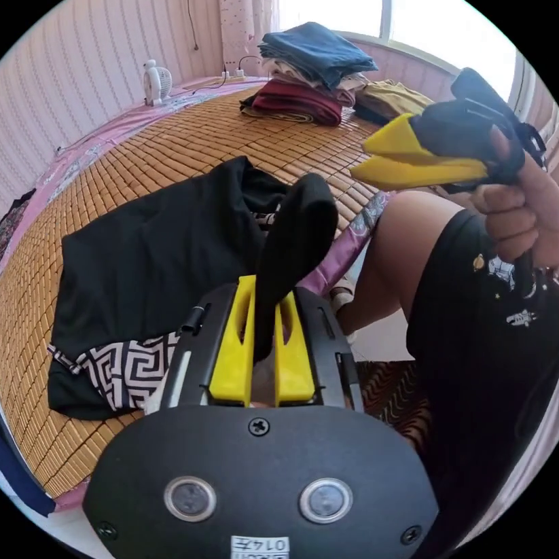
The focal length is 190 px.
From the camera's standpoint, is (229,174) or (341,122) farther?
(341,122)

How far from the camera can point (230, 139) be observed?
0.416 m

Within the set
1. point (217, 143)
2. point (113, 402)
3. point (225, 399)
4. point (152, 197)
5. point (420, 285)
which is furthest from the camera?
point (217, 143)

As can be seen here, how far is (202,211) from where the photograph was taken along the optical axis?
290 millimetres

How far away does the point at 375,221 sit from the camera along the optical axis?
357 millimetres

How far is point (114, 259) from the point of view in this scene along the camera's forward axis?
10.02 inches

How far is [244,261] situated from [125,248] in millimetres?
221

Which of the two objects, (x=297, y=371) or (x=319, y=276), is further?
(x=319, y=276)

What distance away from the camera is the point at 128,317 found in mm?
219

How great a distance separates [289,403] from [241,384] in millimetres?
19

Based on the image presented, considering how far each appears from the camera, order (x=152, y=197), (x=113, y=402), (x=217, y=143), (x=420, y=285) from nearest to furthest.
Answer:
(x=113, y=402), (x=420, y=285), (x=152, y=197), (x=217, y=143)

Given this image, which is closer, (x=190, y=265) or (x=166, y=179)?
(x=190, y=265)

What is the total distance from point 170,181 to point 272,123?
35.4 cm

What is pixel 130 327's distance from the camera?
8.42 inches

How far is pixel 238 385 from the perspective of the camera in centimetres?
6.2

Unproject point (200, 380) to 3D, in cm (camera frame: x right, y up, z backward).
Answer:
(-2.9, -3.7, -6.1)

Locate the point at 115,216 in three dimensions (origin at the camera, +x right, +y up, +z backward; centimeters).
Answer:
(-34.4, 13.4, -29.8)

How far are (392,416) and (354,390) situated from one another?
1.003 ft

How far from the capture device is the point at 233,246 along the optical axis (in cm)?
26.4

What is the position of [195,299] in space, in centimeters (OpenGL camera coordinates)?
(-11.0, -2.6, -23.5)

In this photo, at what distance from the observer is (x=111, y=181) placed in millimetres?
373

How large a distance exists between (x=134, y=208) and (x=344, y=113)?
77.2 centimetres

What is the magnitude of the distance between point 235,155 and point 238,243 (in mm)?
259
